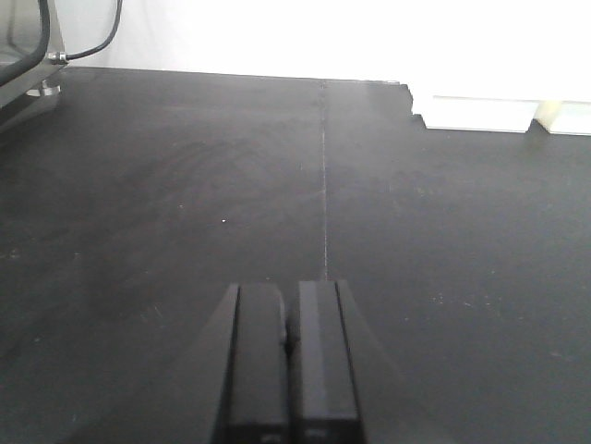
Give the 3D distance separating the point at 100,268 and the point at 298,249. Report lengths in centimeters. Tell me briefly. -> It's about 15.5cm.
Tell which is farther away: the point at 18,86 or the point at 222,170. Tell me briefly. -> The point at 18,86 is the farther one.
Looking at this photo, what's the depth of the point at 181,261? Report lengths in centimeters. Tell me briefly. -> 36.1cm or so.
